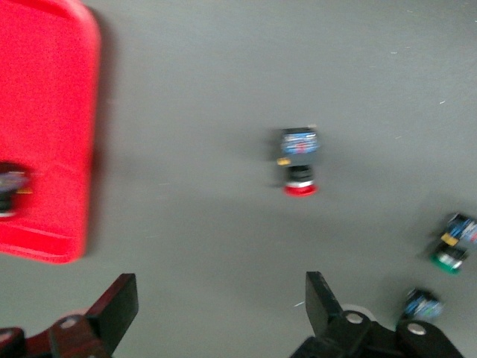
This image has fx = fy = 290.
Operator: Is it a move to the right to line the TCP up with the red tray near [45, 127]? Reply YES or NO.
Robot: NO
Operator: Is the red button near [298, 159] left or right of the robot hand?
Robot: right
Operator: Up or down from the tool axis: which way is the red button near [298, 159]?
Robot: up
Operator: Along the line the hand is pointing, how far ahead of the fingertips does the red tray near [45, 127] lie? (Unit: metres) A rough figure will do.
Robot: approx. 0.19 metres
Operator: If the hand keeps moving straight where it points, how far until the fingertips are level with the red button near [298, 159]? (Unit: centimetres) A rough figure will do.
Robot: approx. 17 centimetres
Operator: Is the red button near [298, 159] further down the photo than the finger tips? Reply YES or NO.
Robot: NO
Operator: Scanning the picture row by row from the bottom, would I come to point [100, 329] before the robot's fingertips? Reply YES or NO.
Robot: YES
